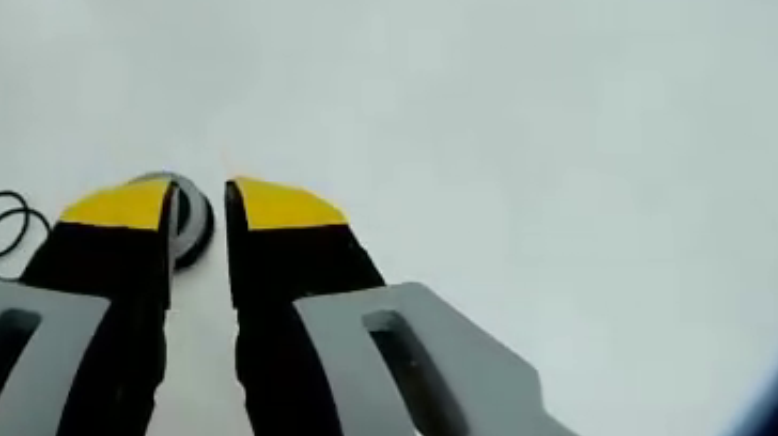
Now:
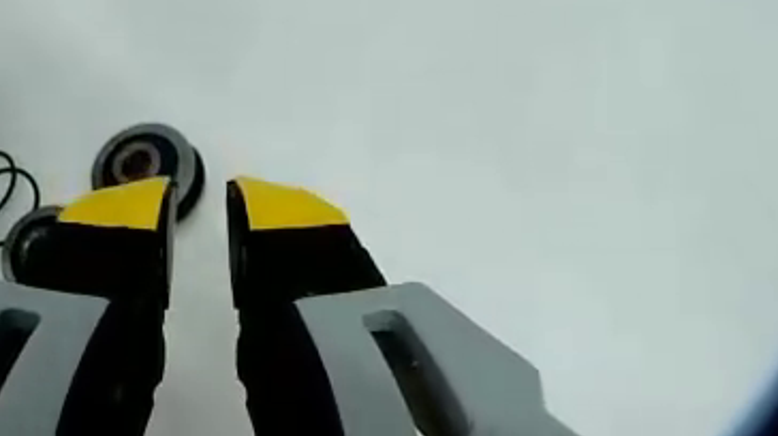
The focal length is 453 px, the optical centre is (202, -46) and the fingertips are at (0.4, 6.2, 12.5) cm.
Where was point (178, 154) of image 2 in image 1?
[190, 203]
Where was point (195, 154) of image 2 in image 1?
[205, 202]
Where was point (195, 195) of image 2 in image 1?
[205, 242]
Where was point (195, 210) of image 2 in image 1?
[205, 255]
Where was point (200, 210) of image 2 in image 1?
[209, 254]
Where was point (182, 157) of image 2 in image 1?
[194, 206]
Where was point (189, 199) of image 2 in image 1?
[198, 246]
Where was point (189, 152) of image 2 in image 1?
[200, 201]
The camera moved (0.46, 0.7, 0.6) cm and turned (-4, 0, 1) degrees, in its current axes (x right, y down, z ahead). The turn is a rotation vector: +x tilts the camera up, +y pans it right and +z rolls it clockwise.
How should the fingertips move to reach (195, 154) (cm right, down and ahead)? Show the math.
Same point in image 1: (205, 202)
Lens distortion: too large to triangulate
Depth ~ 15.7 cm
Right of the camera ~ -0.3 cm
Down from the camera ~ 7.4 cm
From the fingertips = (right, down, depth) - fingertips = (-0.3, 7.4, 15.7) - (0.4, 6.2, 12.5) = (-0.7, 1.2, 3.2) cm
Between the fingers? no
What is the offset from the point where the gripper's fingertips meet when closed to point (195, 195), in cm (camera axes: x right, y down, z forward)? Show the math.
Same point in image 1: (205, 242)
Lens distortion: too large to triangulate
Depth ~ 14.9 cm
Right of the camera ~ -0.2 cm
Down from the camera ~ 8.8 cm
From the fingertips = (right, down, depth) - fingertips = (-0.2, 8.8, 14.9) - (0.4, 6.2, 12.5) = (-0.6, 2.6, 2.4) cm
Between the fingers? no
